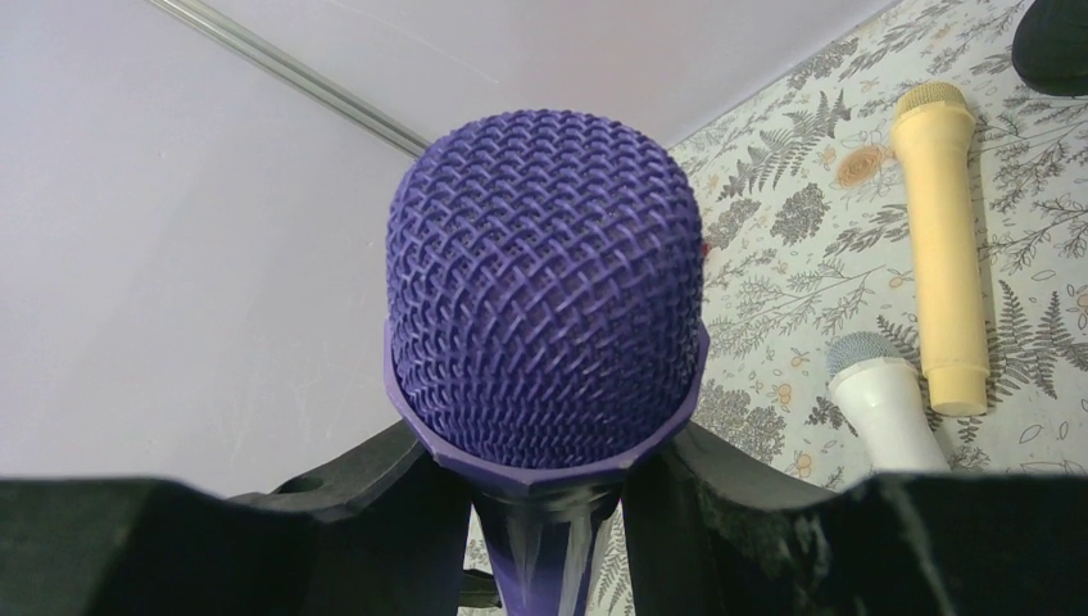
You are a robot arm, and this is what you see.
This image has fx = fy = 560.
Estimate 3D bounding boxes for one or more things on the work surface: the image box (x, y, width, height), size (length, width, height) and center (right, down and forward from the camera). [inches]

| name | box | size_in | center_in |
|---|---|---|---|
| yellow microphone | [892, 82, 97, 334] | [8.7, 1.4, 1.9] | [9.7, -1.6, 13.2] |

